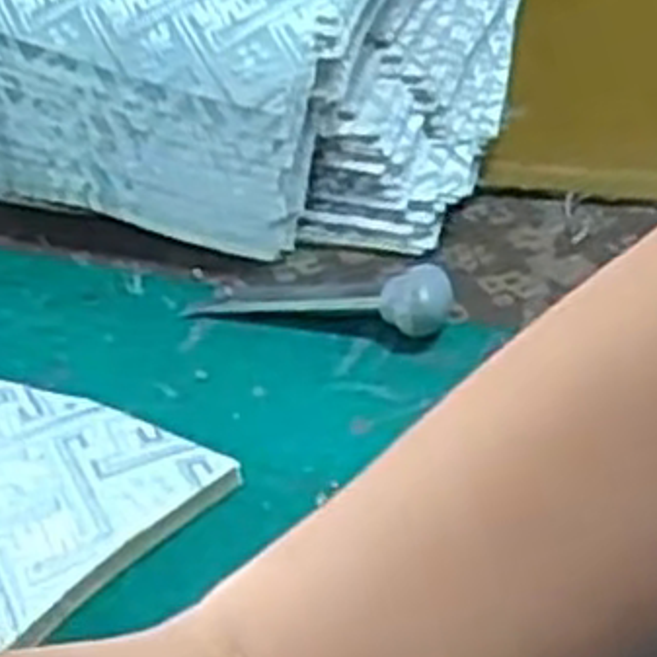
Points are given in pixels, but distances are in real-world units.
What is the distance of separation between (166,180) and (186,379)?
114 millimetres

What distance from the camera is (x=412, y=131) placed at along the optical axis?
61.4cm

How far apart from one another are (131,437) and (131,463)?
0.014m

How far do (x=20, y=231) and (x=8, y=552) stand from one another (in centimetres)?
23.5

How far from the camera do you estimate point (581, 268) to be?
0.577 metres

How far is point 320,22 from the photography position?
574mm

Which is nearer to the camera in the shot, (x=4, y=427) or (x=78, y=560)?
(x=78, y=560)

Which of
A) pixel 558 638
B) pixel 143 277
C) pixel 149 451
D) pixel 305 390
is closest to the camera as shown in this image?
pixel 558 638

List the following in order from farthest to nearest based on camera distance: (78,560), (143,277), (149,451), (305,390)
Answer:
(143,277) → (305,390) → (149,451) → (78,560)

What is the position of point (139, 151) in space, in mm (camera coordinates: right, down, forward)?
(-77, -72, 579)

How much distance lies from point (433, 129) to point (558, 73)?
1.366ft

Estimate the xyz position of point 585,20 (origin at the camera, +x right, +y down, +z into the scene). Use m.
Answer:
(0.180, -0.214, 0.975)

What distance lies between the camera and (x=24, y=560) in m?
0.405

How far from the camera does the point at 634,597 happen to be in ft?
1.051

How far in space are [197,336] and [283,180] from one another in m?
0.083

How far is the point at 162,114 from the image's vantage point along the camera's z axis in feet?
1.877

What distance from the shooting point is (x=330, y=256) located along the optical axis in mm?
590

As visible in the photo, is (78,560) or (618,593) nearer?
(618,593)

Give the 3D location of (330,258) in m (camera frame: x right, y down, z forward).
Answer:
(0.001, -0.029, 0.589)

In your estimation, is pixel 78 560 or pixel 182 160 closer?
pixel 78 560

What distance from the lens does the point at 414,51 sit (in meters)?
0.640

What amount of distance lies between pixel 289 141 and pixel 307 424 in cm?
13.9

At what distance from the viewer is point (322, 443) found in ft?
1.529
